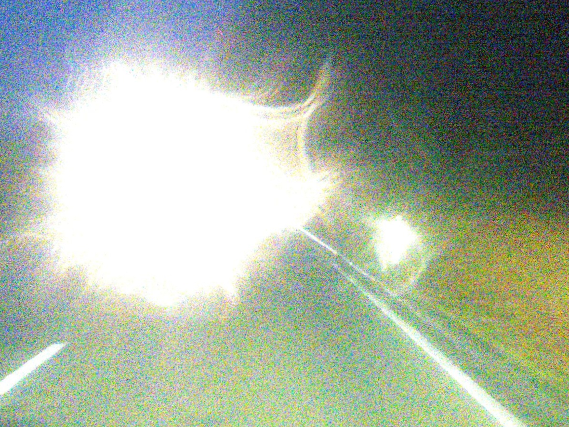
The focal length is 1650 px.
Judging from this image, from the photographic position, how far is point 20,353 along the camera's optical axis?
50.0ft

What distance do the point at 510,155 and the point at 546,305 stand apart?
75.3 feet

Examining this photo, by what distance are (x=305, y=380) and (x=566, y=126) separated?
71.1 ft

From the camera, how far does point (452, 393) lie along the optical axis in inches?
497

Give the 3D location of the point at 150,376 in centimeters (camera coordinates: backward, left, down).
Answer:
(-1346, 109, 132)

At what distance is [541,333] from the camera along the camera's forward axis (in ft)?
52.9

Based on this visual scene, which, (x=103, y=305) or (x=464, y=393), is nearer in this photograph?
(x=464, y=393)

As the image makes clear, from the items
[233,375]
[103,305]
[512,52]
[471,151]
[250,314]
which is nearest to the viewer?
[233,375]

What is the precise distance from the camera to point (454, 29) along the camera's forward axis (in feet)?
155

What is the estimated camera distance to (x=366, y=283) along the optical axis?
27413 mm

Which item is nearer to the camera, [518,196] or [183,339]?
[183,339]

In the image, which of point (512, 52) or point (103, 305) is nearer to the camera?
point (103, 305)

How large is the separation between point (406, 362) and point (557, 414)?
3.48 meters

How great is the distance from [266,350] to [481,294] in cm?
717

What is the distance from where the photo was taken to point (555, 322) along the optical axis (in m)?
16.6

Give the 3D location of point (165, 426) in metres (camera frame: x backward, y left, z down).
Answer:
(-10.57, 0.76, 1.35)

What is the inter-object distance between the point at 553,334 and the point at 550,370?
310 centimetres

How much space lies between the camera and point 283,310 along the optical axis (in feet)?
68.1

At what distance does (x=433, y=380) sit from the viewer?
13616 mm

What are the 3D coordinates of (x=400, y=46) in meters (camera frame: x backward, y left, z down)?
(-59.01, -4.15, -5.94)

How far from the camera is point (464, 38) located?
155 ft

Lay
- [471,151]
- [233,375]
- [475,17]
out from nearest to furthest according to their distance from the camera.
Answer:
[233,375]
[475,17]
[471,151]

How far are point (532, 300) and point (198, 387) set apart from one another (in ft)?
26.2
